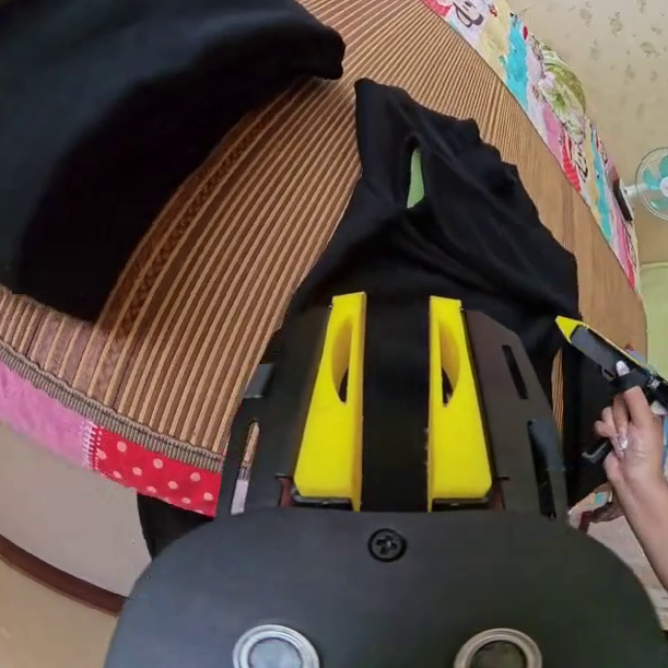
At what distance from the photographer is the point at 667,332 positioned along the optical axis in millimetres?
1318

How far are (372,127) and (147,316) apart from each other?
0.987 ft

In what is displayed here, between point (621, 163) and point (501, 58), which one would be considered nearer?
point (501, 58)

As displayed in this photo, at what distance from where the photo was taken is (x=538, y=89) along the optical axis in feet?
2.242

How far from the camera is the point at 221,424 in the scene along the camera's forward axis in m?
0.248

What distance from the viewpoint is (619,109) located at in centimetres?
82.7

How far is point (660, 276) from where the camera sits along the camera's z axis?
55.48 inches

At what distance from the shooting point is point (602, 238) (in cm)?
77.3

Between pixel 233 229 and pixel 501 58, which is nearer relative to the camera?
pixel 233 229

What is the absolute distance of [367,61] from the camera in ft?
1.102

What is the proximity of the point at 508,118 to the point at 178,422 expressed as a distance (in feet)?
2.681

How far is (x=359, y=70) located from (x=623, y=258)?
135.5cm

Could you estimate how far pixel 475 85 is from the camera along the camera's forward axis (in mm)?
466

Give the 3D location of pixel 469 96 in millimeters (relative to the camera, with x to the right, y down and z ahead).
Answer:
(245, -468, 451)

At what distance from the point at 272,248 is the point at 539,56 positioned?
1.473m

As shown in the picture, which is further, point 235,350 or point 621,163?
point 621,163

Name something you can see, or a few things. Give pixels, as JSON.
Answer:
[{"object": "patchwork cartoon bedsheet", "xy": [484, 4]}]

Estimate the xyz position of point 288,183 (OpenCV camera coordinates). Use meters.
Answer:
(-0.050, -0.146, 0.283)
